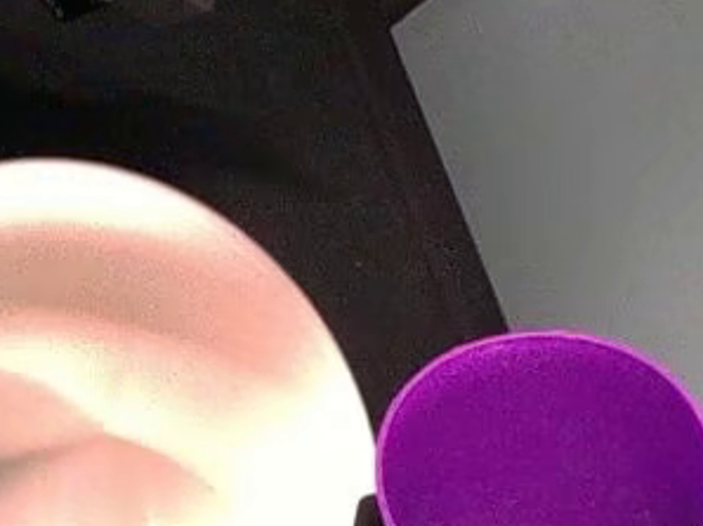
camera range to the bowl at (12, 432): 10.0 in
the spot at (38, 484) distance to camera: 10.0 in
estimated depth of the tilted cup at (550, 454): 6.5 in
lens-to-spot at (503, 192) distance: 32.3 in
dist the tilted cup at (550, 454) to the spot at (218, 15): 12.2 in
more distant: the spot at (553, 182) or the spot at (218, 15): The spot at (553, 182)
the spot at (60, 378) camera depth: 10.5 in
